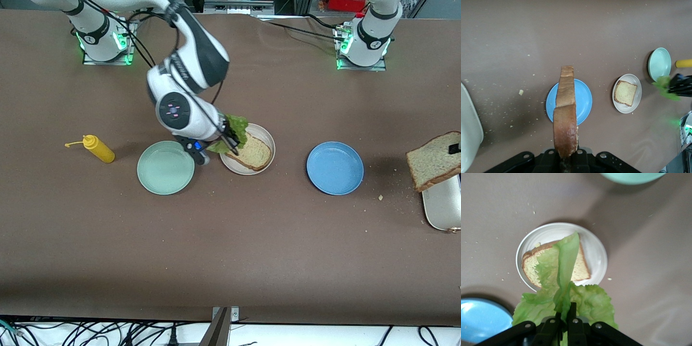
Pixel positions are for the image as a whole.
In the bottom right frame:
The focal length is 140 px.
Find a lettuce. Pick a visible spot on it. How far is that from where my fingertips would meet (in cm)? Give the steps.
Where the fingertips would meet: at (568, 310), depth: about 16.4 cm
Lettuce: at (566, 267), depth: about 15.8 cm
Forward = object depth - fingertip depth = 15.8 - 16.4 = -0.6 cm
Right of the fingertips: about -0.2 cm
Down from the fingertips: about -5.2 cm
Distance = sqrt(forward^2 + right^2 + down^2) = sqrt((-0.6)^2 + (-0.2)^2 + (-5.2)^2) = 5.2 cm
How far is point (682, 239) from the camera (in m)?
0.317
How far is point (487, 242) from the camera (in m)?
0.303
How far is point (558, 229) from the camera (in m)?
0.278
